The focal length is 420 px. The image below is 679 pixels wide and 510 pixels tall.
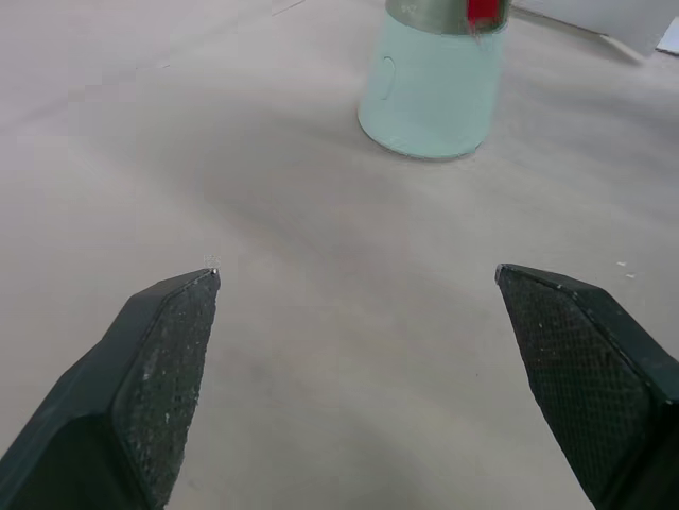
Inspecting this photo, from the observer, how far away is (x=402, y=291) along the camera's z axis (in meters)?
0.172

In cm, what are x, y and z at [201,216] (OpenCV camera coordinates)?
(-6.5, -1.8, 19.3)

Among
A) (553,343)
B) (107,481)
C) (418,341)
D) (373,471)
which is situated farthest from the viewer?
(418,341)

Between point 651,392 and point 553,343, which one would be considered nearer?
point 651,392

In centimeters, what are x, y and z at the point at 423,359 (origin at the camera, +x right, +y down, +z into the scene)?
(3.0, 3.7, 14.9)

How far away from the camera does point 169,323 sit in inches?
2.83

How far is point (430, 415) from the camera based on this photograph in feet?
0.436

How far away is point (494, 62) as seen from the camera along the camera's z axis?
215 mm

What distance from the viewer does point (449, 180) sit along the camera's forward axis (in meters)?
0.226

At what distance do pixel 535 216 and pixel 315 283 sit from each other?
0.119m

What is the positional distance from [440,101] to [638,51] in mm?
254

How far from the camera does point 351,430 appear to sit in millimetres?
131

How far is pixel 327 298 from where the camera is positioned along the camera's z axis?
168 millimetres

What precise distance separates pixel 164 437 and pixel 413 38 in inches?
7.88

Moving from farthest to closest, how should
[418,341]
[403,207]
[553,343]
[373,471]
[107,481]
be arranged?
[403,207], [418,341], [373,471], [553,343], [107,481]

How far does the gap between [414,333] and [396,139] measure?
0.398ft

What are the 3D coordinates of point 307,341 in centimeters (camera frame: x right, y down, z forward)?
(-1.2, 3.2, 15.4)

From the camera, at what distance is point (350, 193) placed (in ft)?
0.698

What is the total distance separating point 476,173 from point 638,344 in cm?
18.0

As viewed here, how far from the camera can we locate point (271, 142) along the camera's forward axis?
236 mm

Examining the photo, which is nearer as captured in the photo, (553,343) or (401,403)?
(553,343)

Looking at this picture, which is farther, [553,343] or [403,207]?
[403,207]
